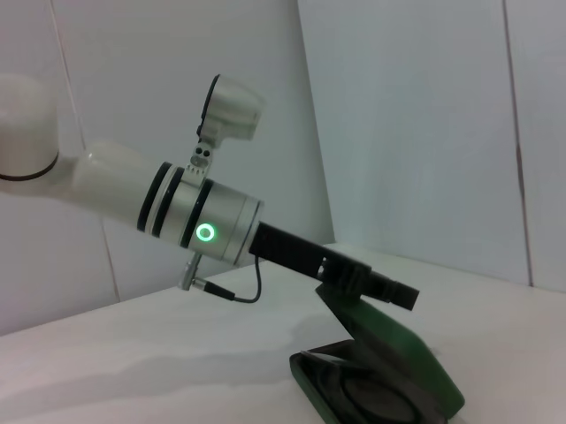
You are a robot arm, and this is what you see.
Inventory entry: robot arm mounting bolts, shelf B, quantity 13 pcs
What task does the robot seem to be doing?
Opening or closing a green case
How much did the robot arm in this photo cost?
The photo doesn't show what the robot arm cost, so I can't tell.
Distance of point (462, 92) from the lens (centimetres)?
~56.9 centimeters
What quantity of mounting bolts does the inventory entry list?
13 pcs
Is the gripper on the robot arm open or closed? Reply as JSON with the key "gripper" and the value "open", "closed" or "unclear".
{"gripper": "unclear"}
